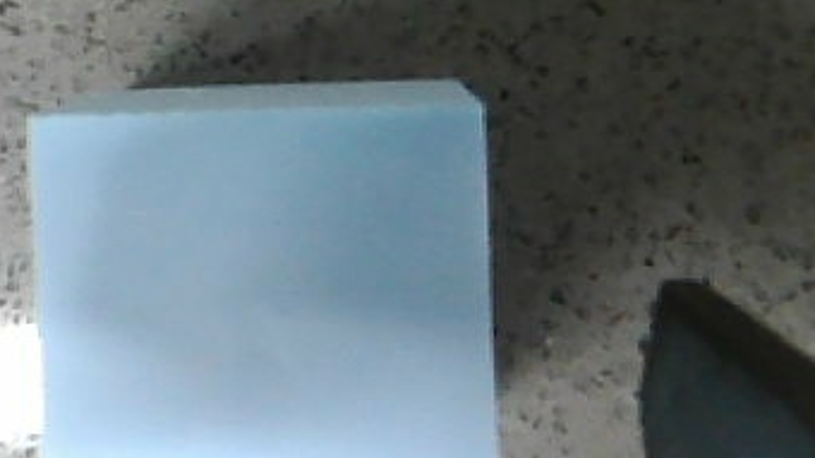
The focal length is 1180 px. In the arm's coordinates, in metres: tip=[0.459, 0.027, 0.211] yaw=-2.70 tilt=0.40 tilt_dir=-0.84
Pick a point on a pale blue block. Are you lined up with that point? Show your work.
Pale blue block: pixel (262, 255)
Spot straight below the gripper: (335, 319)
Offset right in the picture ≈ -0.010 m
Offset up in the picture ≈ 0.008 m
Picture right, in the arm's axes = (cos(yaw), sin(yaw)) = (cos(-2.70), sin(-2.70)) = (-0.904, -0.427)
Picture up, in the arm's axes = (-sin(yaw), cos(yaw)) = (0.427, -0.904)
Move = offset right · picture right + offset up · picture up = -0.010 · (-0.904, -0.427) + 0.008 · (0.427, -0.904) = (0.012, -0.003) m
Goal = tip + move = (0.459, 0.027) + (0.012, -0.003) = (0.471, 0.024) m
Distance to move = √(0.012² + (-0.003)²) = 0.012 m
Lined up (within 0.02 m)? 0.012 < 0.02, so yes
